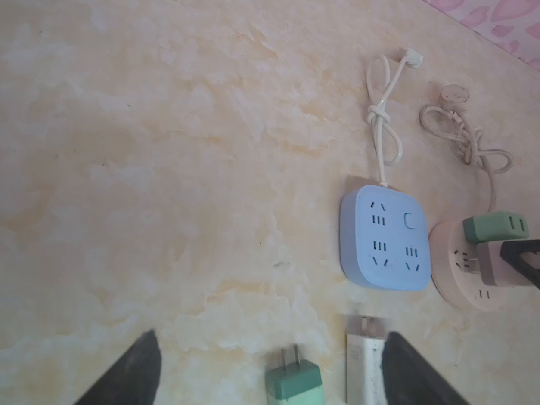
If the photo were rotated 180 degrees, would the blue power strip be to the right or left of the green plug at (295, 381)? Answer: left
Suppose someone rolled the green plug at (295, 381) directly at the blue power strip. Would it head toward the left or right of the photo? Answer: right
Would a small move of the gripper to the camera's right take it farther from the white plug at (364, 347)? Answer: no
Which has less clearance from the photo's bottom edge, the blue power strip or the white plug at (364, 347)? Answer: the white plug
